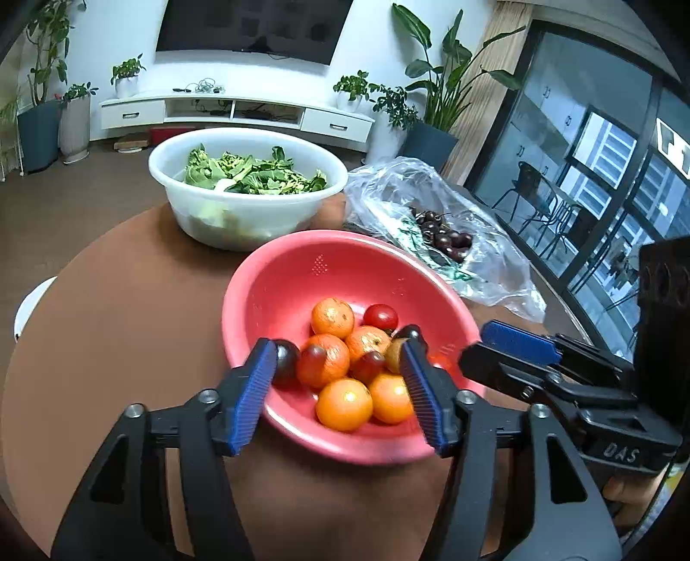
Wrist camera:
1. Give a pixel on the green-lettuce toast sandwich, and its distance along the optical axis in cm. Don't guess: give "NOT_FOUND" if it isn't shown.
NOT_FOUND
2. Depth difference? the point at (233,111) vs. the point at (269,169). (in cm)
124.0 centimetres.
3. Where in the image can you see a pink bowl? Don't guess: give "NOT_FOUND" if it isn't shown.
(276,276)
